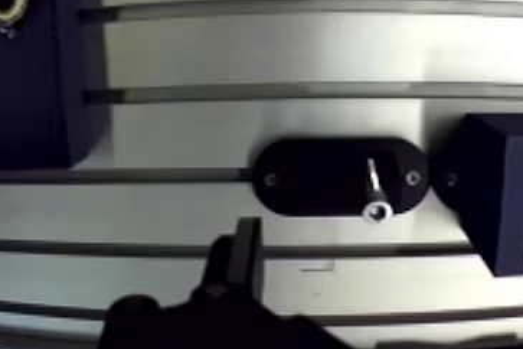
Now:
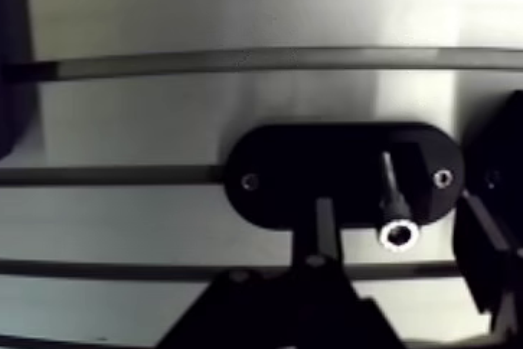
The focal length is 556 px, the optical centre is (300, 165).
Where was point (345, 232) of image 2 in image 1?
[341, 220]
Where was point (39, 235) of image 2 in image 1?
[105, 222]
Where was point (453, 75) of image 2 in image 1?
[420, 102]
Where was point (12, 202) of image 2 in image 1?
[84, 196]
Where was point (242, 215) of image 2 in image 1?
[266, 206]
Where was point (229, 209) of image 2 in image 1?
[256, 201]
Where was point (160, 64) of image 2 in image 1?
[205, 93]
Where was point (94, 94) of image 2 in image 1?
[155, 114]
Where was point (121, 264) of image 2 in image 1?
[169, 246]
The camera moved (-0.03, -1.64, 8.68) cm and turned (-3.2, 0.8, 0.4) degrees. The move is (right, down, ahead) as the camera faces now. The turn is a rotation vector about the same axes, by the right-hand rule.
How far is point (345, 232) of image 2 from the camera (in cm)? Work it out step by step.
Same point in image 1: (341, 220)
Lens distortion: small
Corrected for the turn = (341, 220) rotated by (3.2, -0.8, -0.4) degrees = (333, 188)
Disparity in y = 188 - 232 = -44 px
Pixels from centre = 188 - 165 = 23 px
Depth = (focal length * move down - pixels from centre * move ahead) / disparity = (556 * (-1.64) - 23 * 8.68) / (-44) = (-911.84 - 199.64) / (-44) = -1111.48 / (-44) = 25.3 cm
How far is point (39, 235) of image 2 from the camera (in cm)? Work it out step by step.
Same point in image 1: (105, 222)
Lens distortion: too large to triangulate
Estimated depth ~ 25.3 cm
